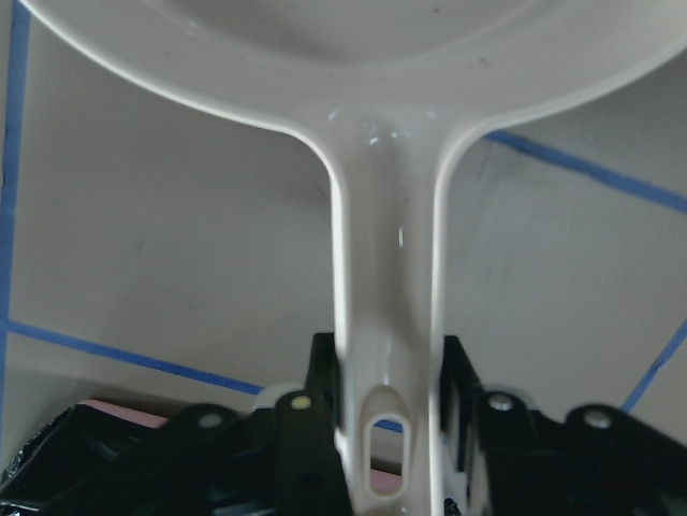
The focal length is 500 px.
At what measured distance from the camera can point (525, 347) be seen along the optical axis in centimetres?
35.5

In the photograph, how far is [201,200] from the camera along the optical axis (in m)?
0.305

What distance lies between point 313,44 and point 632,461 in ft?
0.478

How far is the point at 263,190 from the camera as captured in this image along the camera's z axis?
1.003 ft

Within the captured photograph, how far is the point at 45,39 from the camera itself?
276mm

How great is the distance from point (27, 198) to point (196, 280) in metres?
0.111

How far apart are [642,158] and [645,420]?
20.3 cm

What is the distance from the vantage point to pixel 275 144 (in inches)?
11.69

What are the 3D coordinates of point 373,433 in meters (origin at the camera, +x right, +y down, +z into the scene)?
(0.009, 0.061, 0.171)

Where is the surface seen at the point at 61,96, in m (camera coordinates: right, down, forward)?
(-0.162, -0.091, 0.280)

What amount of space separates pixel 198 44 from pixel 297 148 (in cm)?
14.4

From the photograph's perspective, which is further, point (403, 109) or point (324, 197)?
point (324, 197)

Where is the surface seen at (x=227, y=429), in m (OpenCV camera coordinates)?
(-0.024, 0.034, 0.098)

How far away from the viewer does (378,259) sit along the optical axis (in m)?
0.144

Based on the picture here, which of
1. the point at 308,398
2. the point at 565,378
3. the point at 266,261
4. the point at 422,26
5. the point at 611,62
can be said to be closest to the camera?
the point at 308,398

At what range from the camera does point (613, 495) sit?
0.094 metres

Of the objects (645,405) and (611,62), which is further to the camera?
(645,405)

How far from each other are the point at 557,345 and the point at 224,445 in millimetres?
312

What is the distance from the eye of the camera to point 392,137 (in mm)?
144

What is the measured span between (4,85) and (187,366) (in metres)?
0.205

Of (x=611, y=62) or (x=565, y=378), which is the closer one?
(x=611, y=62)

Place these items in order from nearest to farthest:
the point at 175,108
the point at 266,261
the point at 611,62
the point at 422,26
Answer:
the point at 611,62 < the point at 422,26 < the point at 175,108 < the point at 266,261

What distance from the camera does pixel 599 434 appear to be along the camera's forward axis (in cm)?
9.8
